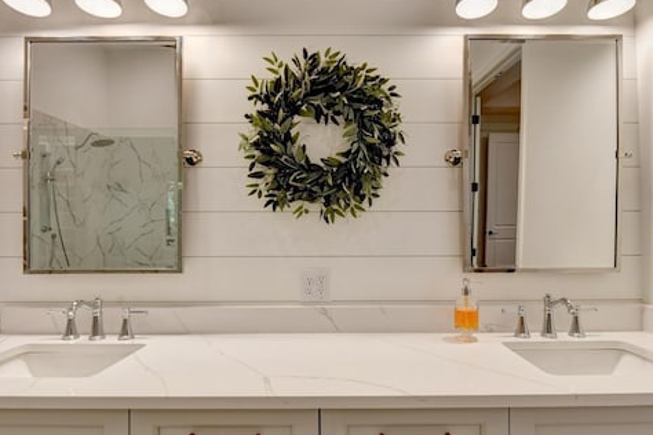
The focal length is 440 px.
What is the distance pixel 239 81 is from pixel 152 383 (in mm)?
1056

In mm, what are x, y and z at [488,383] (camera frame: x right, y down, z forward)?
(375, 386, 1014)

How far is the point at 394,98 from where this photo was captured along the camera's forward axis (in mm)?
1607

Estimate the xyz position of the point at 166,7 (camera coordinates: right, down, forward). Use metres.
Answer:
(-0.52, -0.68, 1.48)

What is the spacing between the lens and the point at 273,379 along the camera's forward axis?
1.05 metres

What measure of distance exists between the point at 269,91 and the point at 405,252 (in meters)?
0.74

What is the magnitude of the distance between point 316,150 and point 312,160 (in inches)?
1.5

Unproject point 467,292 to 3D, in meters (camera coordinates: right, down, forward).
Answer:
(0.47, 0.25, 1.46)

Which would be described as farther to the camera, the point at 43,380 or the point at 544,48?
the point at 544,48

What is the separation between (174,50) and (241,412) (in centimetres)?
124

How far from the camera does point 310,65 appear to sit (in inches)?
61.8

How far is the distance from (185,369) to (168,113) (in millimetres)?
894

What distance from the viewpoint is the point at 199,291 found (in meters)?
1.57

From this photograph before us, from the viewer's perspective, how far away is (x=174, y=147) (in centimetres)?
157

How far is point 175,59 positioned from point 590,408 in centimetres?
160

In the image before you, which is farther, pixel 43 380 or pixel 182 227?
pixel 182 227

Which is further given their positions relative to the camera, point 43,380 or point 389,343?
point 389,343

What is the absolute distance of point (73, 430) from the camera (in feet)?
3.16

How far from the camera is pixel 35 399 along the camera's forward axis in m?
0.93

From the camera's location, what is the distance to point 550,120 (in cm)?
158

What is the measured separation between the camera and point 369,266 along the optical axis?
5.18 feet
